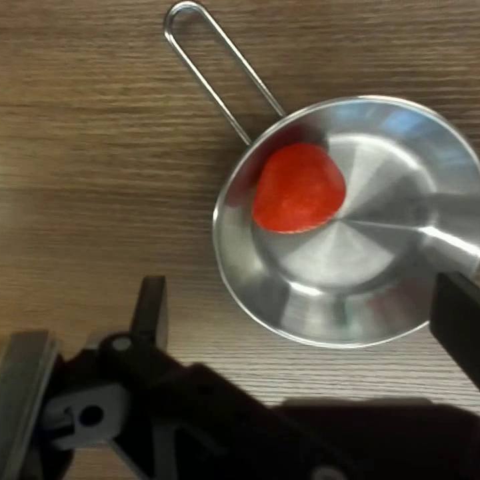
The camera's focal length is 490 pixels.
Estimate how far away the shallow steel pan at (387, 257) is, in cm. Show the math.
Real size ≈ 12.1 cm
Edge pixels: (245, 310), (342, 97)
Size in the image = sqrt((342 - 245)^2 + (310 - 97)^2) = 234 px
Distance = focal length * real size / size in the image = 490 * 12.1 / 234 = 25.3 cm
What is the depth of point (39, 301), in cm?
30.1
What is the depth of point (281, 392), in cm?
31.2
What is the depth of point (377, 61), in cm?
23.4
